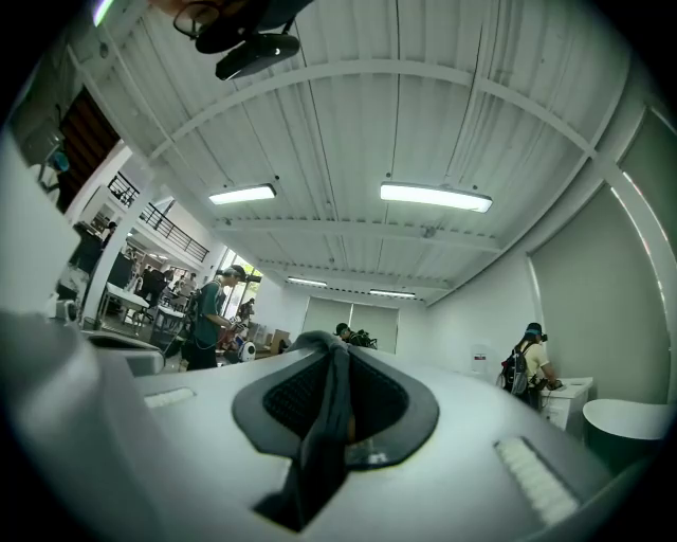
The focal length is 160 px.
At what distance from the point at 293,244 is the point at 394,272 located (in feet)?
7.790

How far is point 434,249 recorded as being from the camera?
2.559 metres

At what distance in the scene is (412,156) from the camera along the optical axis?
130.4 centimetres

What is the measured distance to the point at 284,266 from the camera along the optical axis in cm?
436.7

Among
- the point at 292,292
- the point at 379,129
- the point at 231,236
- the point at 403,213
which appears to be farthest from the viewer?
the point at 292,292

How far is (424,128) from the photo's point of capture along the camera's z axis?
103.4 centimetres

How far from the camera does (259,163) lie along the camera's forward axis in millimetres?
1629

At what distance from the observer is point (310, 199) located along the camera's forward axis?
209.8 centimetres

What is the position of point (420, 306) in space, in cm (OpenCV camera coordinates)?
(255.3, 125.2, 471.9)

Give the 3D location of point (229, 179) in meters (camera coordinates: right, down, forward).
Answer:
(-1.617, -1.275, 1.869)

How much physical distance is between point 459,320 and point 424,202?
2962mm

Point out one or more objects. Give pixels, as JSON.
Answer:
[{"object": "cloth", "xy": [323, 445]}]

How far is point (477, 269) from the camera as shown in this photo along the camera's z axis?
2.441 m

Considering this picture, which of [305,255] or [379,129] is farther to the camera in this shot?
[305,255]

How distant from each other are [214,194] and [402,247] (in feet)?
10.122

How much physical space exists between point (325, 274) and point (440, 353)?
3.618 metres

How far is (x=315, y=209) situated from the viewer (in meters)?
2.256

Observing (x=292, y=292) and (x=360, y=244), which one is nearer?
(x=360, y=244)
